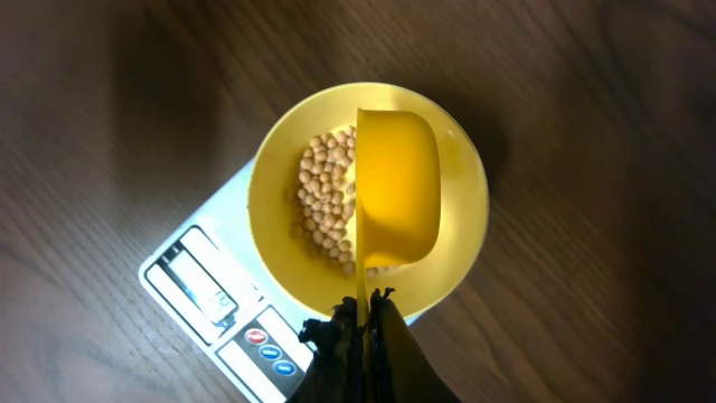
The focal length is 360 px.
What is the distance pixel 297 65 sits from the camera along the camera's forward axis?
259 mm

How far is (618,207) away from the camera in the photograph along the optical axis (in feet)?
0.87

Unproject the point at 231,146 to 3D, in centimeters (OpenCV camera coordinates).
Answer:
(-8.9, -3.8, 26.0)

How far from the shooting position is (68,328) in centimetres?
26.3

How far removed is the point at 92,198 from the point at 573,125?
0.35 metres

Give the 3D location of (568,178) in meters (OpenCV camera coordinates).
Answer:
(0.157, -0.015, 0.264)

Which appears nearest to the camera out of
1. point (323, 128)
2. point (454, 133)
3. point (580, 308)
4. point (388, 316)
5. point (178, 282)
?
point (388, 316)

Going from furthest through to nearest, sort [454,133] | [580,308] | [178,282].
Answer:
[580,308]
[178,282]
[454,133]

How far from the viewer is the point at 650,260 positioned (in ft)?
0.88

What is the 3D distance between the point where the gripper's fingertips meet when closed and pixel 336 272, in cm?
12.1

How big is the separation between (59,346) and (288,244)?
0.679 feet

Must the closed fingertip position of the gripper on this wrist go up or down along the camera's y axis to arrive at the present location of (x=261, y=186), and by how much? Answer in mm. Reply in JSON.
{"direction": "up", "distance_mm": 42}

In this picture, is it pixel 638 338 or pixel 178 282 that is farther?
pixel 638 338

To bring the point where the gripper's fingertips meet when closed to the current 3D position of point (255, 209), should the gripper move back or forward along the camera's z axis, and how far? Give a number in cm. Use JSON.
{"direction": "forward", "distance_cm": 8.8}

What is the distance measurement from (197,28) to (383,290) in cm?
22.1

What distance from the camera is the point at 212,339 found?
0.25 meters

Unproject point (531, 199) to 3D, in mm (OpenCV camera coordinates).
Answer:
(129, 0, 264)

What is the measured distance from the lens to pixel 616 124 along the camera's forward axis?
263 mm

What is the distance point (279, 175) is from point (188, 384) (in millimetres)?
184

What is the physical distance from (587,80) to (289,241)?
24.1 centimetres

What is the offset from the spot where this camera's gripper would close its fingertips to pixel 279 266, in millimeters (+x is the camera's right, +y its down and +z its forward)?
(-39, 0, 92)

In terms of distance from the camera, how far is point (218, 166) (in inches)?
10.25

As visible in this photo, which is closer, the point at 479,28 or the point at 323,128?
the point at 323,128

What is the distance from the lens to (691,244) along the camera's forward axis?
267mm

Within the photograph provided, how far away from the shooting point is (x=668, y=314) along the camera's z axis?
269 mm

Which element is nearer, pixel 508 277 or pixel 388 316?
pixel 388 316

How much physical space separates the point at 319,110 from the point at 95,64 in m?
0.19
